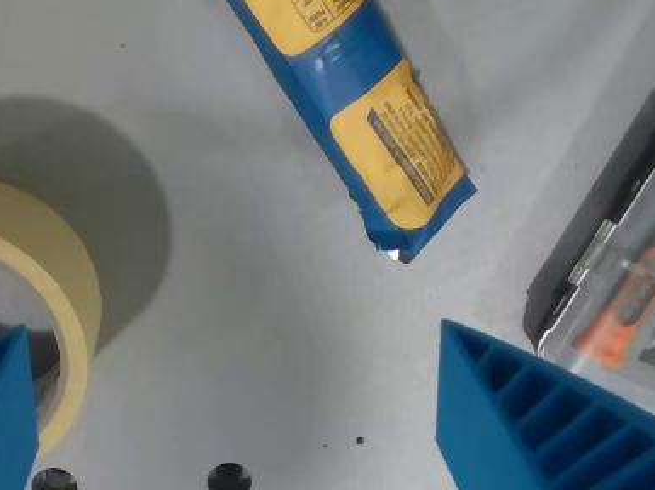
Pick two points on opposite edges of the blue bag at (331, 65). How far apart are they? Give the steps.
Actual span: about 3.8 cm
Edge pixels: (286, 93), (390, 29)
Apparent span = sqrt((390 - 286)^2 + (93 - 29)^2) = 122 px
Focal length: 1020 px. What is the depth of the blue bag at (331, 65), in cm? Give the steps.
Distance from the camera = focal length * actual span / apparent span = 1020 * 3.8 / 122 = 31.8 cm
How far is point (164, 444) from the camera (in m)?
0.406
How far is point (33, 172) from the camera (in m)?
0.359
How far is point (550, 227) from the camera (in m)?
0.370
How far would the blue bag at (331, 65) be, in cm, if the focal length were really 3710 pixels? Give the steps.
Distance from the camera = focal length * actual span / apparent span = 3710 * 3.8 / 122 = 115.6 cm
